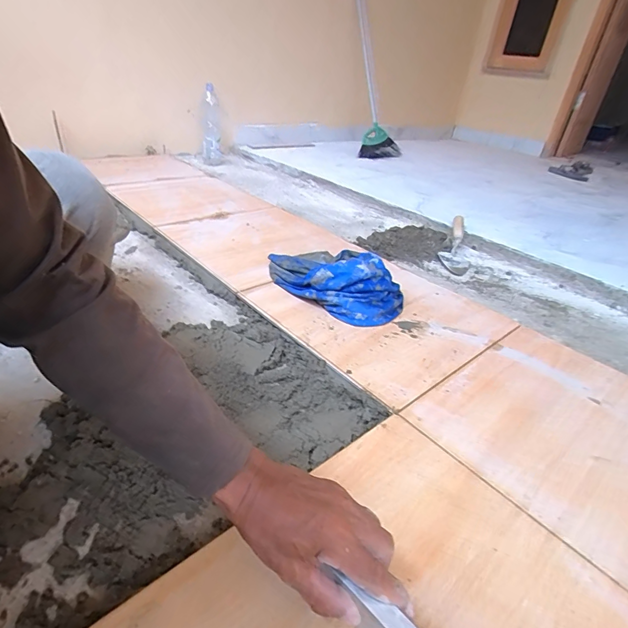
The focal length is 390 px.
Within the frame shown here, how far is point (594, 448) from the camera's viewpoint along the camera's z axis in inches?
20.27

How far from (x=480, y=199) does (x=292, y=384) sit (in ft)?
3.828

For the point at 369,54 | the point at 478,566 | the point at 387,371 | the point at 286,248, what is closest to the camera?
the point at 478,566

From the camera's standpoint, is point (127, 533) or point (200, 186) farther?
point (200, 186)

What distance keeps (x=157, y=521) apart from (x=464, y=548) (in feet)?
1.020

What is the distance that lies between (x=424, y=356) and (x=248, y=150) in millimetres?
1691

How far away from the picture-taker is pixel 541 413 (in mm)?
566

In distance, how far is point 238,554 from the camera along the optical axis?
364 millimetres

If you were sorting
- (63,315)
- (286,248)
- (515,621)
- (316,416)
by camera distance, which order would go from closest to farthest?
(63,315) → (515,621) → (316,416) → (286,248)

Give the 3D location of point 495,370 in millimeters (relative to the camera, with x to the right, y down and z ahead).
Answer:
(295, 92, 640)

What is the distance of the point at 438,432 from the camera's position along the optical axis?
51.3cm

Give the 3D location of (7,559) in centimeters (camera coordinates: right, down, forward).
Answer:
(-28.5, 22.9, 36.6)

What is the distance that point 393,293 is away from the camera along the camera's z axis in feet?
2.469

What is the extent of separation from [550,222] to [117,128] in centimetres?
185.1

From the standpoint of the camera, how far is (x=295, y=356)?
652 mm

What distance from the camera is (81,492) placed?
0.428m

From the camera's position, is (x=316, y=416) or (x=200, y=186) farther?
(x=200, y=186)

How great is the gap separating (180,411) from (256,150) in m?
1.926

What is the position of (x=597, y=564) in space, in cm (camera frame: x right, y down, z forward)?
(27.9, 24.6, 38.6)

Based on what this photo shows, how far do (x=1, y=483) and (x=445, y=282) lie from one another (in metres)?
0.910

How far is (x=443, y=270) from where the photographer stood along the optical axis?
40.53 inches

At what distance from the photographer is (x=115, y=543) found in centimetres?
38.7

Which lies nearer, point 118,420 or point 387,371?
point 118,420
